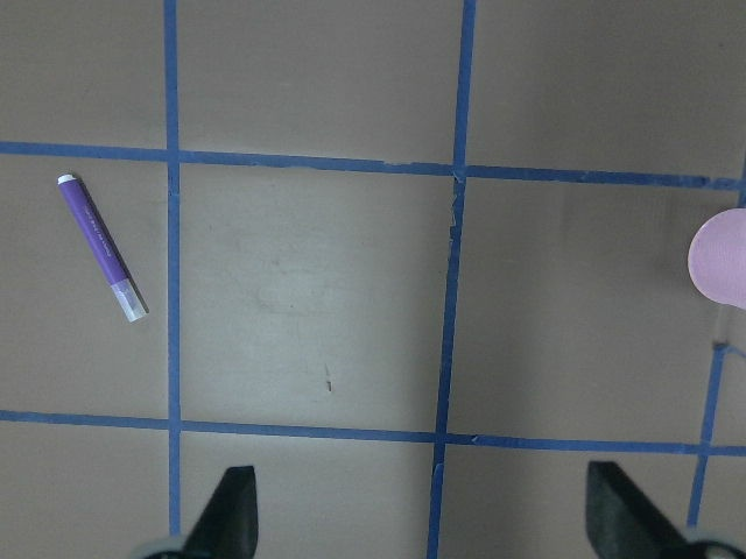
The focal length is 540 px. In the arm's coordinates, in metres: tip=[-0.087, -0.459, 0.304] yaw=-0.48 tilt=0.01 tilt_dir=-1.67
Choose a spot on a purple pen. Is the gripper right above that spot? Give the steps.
Purple pen: pixel (82, 206)
Going straight down, the gripper lands at: (392, 304)
Error right in the picture ≈ -0.258 m
Error up in the picture ≈ 0.091 m
Picture right, in the arm's axes = (cos(yaw), sin(yaw)) = (cos(-0.48), sin(-0.48)) = (0.887, -0.462)
Picture up, in the arm's axes = (-sin(yaw), cos(yaw)) = (0.462, 0.887)
Move = error right × picture right + error up × picture up = -0.258 × (0.887, -0.462) + 0.091 × (0.462, 0.887) = (-0.187, 0.200) m
Target = tip + move = (-0.087, -0.459) + (-0.187, 0.200) = (-0.274, -0.259) m
Length of the move = √((-0.187)² + 0.200²) = 0.274 m
Lined up (within 0.02 m)? 0.274 ≥ 0.02, so no
